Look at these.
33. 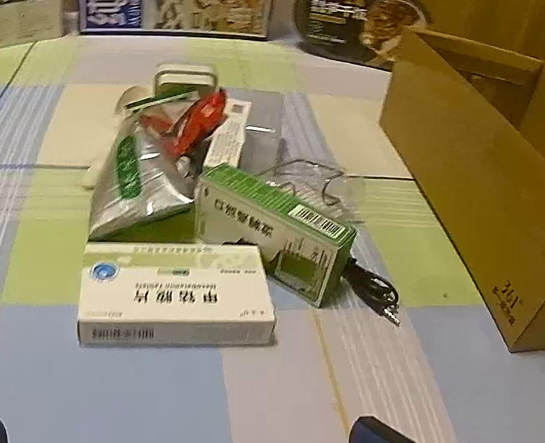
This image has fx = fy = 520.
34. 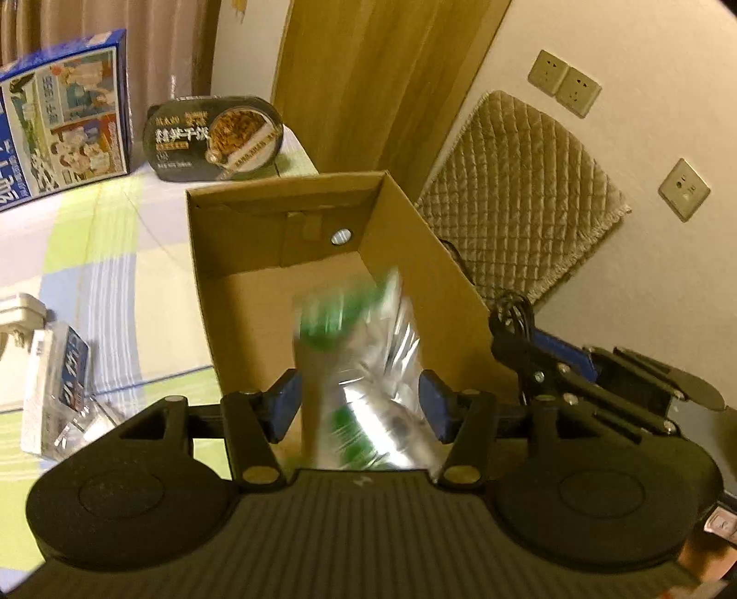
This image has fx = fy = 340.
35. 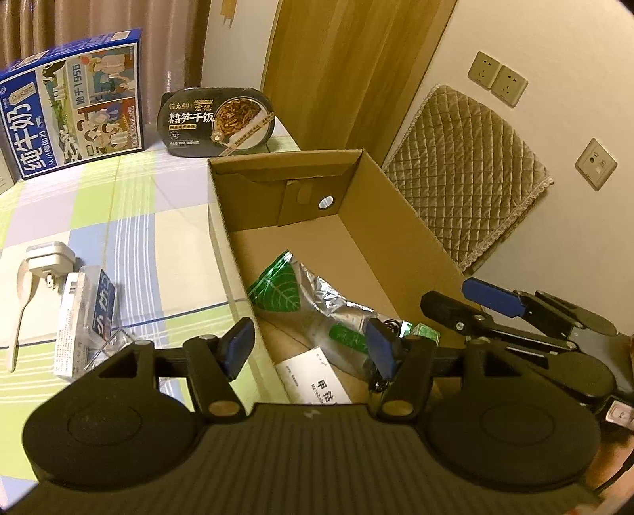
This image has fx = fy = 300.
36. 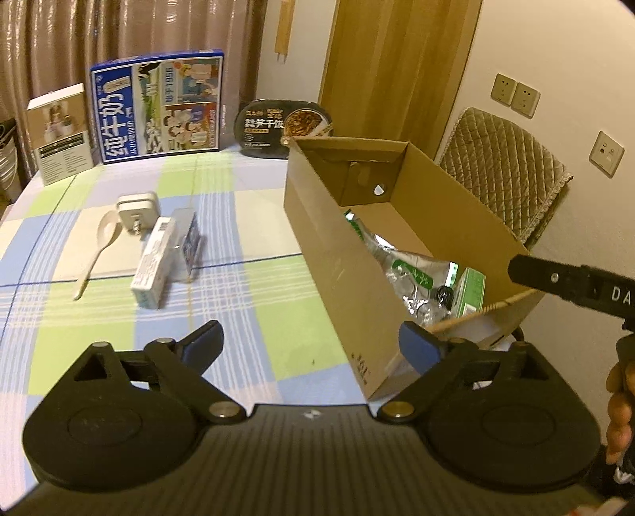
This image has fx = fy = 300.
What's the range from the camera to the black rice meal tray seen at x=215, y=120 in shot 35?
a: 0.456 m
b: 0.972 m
a

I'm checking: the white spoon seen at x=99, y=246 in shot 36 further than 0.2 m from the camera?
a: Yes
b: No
a

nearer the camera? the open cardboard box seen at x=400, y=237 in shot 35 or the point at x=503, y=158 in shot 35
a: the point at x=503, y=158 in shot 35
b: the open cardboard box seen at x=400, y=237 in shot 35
b

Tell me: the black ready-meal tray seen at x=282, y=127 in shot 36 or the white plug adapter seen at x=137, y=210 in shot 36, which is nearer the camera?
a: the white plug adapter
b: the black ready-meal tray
a

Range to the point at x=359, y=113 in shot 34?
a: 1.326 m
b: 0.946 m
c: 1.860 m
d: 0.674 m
d

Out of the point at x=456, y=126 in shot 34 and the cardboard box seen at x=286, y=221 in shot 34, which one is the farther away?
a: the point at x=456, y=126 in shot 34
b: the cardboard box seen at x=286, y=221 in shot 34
a

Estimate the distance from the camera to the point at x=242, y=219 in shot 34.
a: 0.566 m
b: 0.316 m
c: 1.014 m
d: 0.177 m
b

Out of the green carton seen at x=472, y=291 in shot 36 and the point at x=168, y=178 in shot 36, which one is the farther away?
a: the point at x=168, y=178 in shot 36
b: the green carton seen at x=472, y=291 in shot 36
a

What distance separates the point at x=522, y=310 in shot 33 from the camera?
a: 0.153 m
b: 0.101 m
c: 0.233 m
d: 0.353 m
d

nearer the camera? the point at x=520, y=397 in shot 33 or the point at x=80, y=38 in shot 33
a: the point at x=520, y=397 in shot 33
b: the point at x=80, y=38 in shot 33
a

